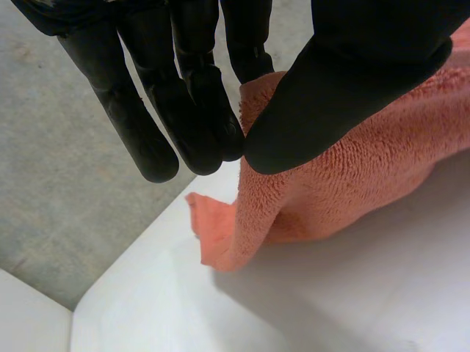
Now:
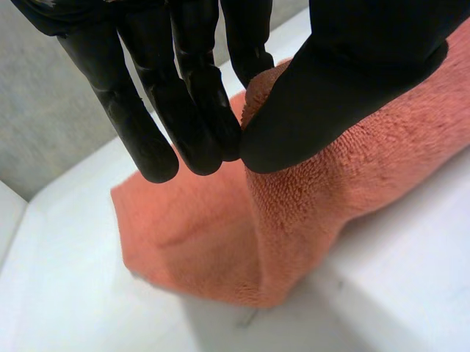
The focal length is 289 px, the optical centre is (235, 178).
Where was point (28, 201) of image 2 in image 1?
[72, 310]
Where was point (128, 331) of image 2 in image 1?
out of view
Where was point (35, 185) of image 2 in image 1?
[77, 291]
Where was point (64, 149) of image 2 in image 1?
[100, 249]
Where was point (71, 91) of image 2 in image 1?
[101, 194]
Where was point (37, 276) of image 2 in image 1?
out of view
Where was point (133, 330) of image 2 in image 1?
out of view
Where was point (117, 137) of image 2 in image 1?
[147, 227]
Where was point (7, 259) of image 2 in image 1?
out of view
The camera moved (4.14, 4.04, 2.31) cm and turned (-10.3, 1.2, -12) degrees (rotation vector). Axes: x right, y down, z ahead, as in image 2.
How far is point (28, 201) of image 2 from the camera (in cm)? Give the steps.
Match in image 1: (72, 310)
Lens distortion: small
With the camera's turn undone = (72, 310) rotated by (10.3, -1.2, 12) degrees = (55, 218)
Disparity in x = 55 − 28 = 27 px
Pixels from centre = 55 − 235 = -180 px
Depth = (focal length × move right − pixels from centre × move ahead) / disparity = (289 × 4.14 − (-180) × 2.31) / 27 = (1196.46 − (-415.8)) / 27 = 1612.26 / 27 = 59.7 cm
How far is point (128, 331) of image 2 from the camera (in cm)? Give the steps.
Match in image 1: out of view, so can't triangulate
Depth by eye ≈ 19.9 cm
